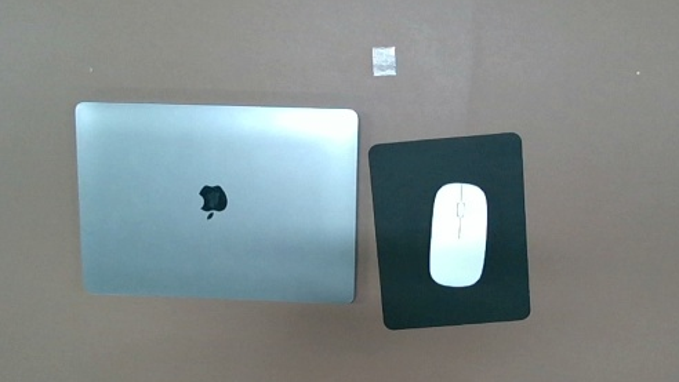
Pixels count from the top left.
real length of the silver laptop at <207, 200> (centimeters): 30.4
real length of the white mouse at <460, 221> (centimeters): 11.4
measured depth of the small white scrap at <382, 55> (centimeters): 56.1
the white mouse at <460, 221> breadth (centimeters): 6.0
